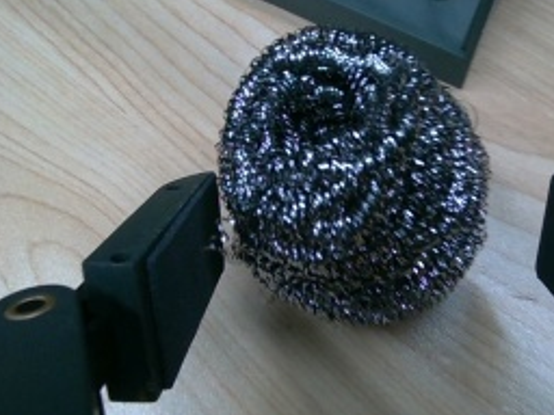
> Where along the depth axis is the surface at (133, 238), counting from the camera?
About 73 mm.
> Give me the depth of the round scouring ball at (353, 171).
About 76 mm.
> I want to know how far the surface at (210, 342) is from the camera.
About 122 mm.
